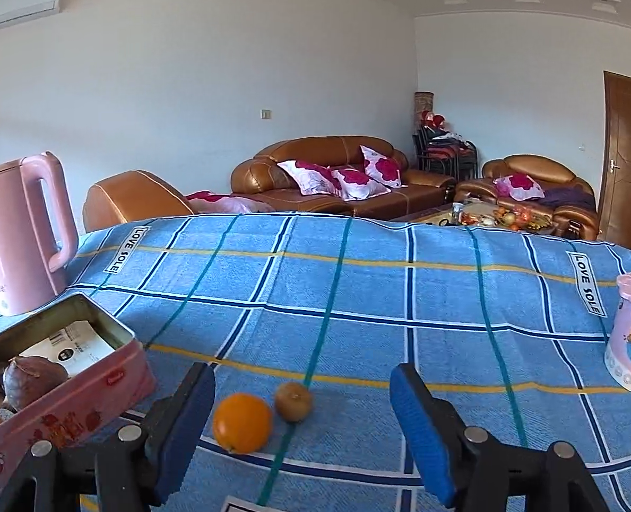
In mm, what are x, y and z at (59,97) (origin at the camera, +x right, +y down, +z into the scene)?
(-1700, -1135, 1499)

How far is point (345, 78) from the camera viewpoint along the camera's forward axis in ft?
10.310

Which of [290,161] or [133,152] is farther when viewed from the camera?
[290,161]

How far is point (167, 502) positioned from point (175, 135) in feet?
8.214

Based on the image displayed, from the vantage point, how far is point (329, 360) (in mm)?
250

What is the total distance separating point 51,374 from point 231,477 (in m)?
0.139

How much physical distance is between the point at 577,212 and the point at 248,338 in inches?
126.17

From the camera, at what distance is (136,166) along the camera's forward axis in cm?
204.2

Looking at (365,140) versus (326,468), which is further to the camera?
(365,140)

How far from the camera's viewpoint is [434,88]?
3829mm

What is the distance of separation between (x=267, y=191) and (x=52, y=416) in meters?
2.305

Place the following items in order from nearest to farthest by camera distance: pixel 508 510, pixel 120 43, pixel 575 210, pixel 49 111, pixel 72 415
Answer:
pixel 508 510, pixel 72 415, pixel 49 111, pixel 120 43, pixel 575 210

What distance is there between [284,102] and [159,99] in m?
1.144

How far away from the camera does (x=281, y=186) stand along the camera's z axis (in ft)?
7.806

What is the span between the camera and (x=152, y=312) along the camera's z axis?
1.038 ft

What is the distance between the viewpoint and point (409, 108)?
3951mm

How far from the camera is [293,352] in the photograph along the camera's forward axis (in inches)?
10.24

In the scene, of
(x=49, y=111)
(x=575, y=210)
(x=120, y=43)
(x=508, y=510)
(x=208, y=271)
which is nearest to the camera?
(x=508, y=510)

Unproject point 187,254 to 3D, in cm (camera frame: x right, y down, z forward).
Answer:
(-16.5, -0.3, 39.7)

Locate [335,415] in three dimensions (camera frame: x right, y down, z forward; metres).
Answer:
(0.014, 0.106, 0.199)

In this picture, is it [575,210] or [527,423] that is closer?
[527,423]

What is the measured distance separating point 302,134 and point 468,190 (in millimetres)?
1728

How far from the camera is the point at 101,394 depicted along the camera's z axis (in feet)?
0.572
